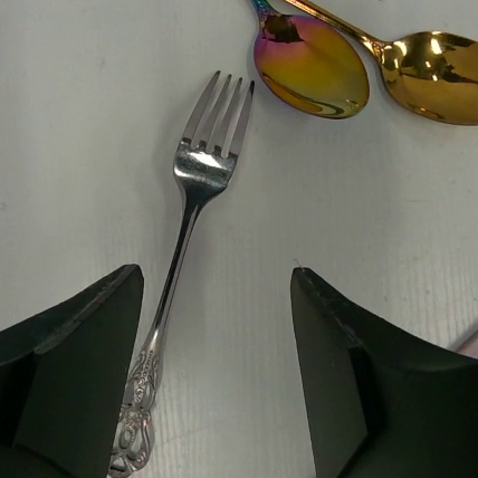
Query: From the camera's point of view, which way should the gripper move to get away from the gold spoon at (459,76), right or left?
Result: Left
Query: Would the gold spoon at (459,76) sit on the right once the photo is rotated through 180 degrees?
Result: No
